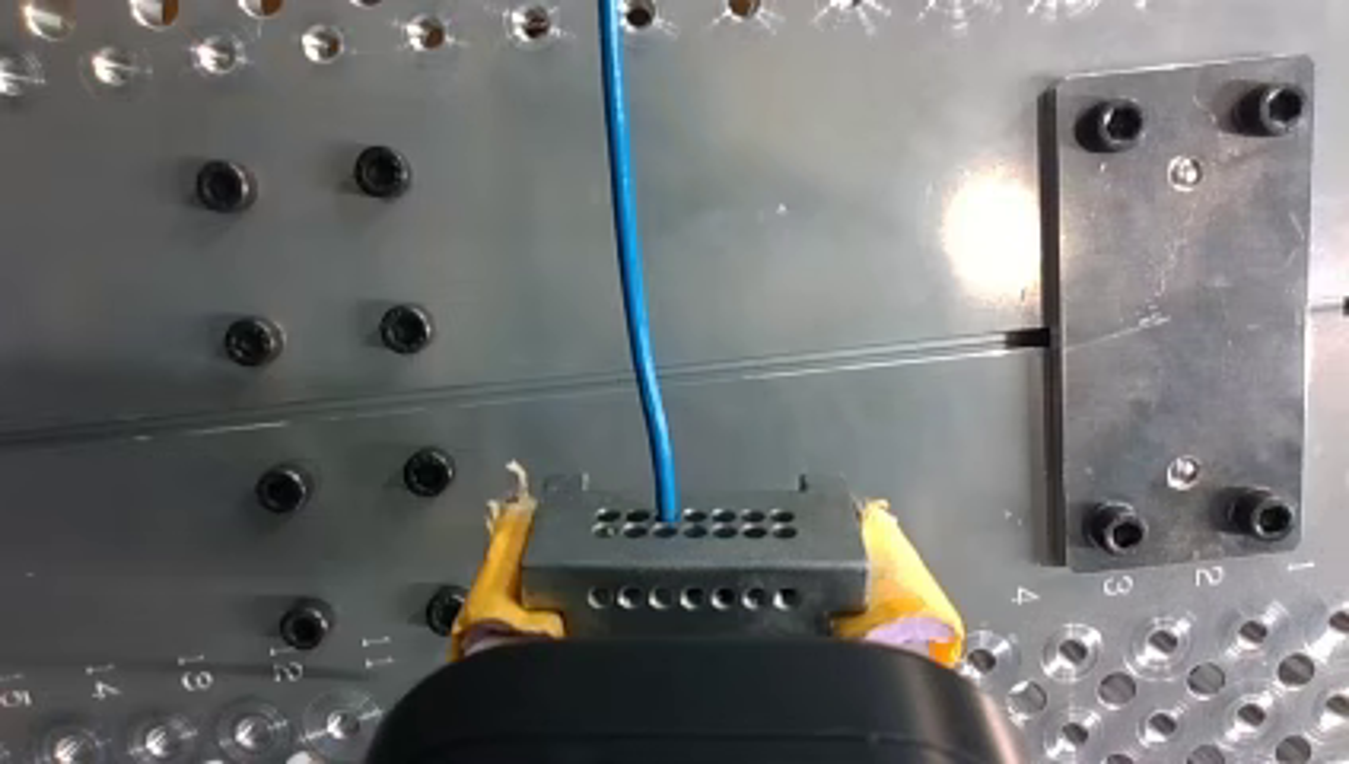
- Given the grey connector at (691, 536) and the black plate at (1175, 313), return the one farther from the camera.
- the black plate
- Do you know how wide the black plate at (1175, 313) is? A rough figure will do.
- 51 mm
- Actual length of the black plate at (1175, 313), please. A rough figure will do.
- 100 mm
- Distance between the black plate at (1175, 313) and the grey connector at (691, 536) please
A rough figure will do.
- 127 mm
